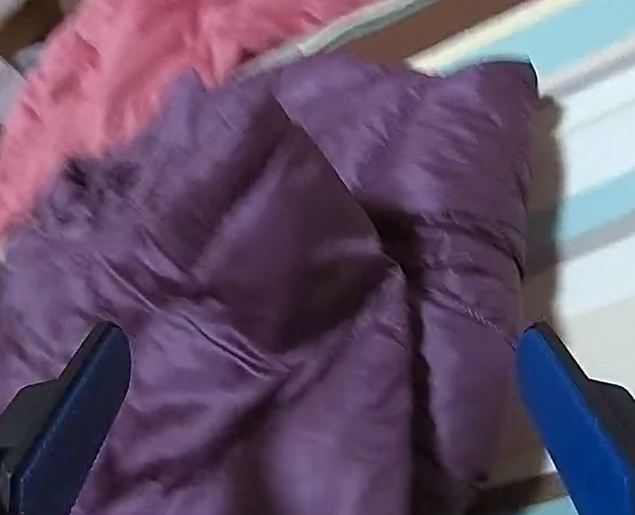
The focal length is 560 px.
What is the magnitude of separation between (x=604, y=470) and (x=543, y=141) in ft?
0.49

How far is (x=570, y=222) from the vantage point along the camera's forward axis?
6.76 inches

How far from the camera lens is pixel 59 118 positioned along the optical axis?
76.4 cm

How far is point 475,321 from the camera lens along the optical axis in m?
0.14

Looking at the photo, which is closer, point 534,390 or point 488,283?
point 534,390

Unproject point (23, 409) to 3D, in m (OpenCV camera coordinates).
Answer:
(-0.048, 0.026, 0.081)

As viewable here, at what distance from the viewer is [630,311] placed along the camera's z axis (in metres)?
0.14

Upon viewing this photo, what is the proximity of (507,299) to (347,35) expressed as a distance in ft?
0.75

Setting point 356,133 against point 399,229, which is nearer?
point 399,229

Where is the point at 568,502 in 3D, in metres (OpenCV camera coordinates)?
(0.064, 0.066, 0.126)

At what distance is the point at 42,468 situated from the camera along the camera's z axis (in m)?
0.07

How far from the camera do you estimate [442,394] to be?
0.13 m

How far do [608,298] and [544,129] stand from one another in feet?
0.25

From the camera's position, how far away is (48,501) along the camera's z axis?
73 millimetres

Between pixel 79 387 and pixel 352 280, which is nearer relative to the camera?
pixel 79 387

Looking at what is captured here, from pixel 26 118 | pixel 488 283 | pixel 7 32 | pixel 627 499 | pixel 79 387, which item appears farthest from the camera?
pixel 7 32

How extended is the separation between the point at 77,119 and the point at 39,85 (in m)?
0.38

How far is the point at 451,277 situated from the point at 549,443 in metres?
0.06

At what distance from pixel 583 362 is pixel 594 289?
0.02m

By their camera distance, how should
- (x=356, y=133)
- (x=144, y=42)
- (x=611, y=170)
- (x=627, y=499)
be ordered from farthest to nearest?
(x=144, y=42) > (x=356, y=133) > (x=611, y=170) > (x=627, y=499)

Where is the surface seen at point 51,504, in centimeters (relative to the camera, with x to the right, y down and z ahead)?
(-4.1, 4.0, 7.4)

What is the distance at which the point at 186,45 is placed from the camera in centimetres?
56.5

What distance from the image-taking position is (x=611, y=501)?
0.07 metres
